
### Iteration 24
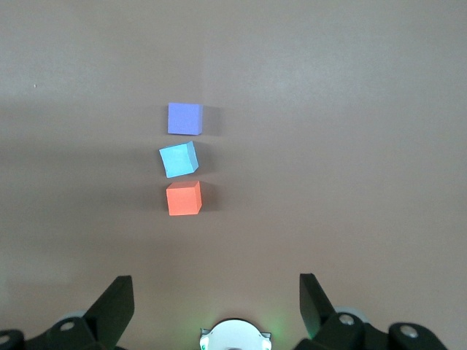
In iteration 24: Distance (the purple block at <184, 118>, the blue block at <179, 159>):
0.083 meters

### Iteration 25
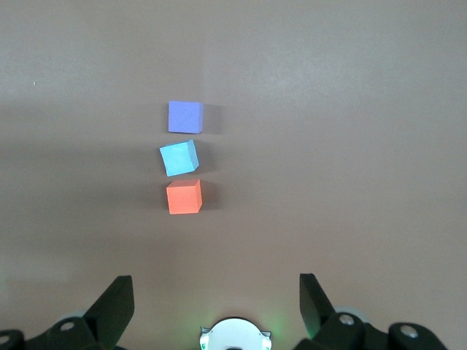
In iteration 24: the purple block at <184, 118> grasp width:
0.067 meters
